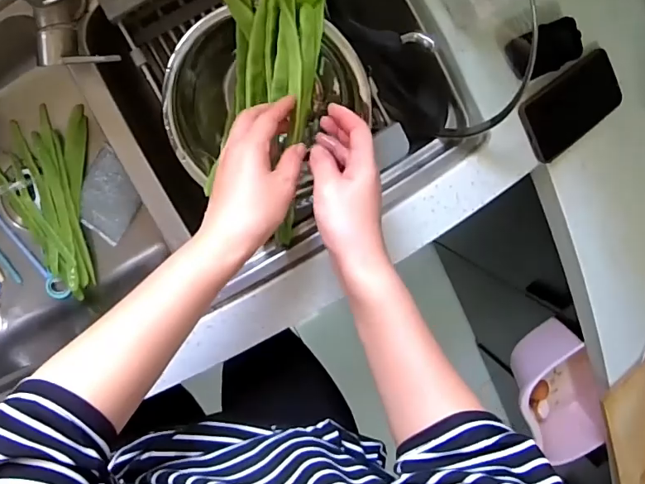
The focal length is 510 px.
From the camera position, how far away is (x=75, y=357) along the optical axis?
306mm

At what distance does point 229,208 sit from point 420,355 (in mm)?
181

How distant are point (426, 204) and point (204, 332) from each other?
27.2 cm

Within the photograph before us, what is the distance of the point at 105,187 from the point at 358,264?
0.428m

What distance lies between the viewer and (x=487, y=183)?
1.828 ft

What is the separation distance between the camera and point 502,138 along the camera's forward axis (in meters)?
0.541

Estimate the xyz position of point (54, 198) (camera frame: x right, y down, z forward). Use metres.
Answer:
(-0.376, -0.051, 0.646)

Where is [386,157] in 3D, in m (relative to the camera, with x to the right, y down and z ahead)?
(0.072, -0.093, 0.566)

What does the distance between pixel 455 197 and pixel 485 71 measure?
142 mm

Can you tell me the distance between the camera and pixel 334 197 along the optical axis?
391 mm

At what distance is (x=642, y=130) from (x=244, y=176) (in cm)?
54.8

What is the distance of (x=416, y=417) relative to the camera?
38.5cm

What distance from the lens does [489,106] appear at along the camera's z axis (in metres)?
0.540

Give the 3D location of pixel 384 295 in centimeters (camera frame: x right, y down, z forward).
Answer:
(4.7, 4.1, 38.0)

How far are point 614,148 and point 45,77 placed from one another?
2.587 feet

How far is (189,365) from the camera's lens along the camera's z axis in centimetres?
52.7

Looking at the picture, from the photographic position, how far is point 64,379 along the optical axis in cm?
29.1

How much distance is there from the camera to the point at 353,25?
0.459 meters
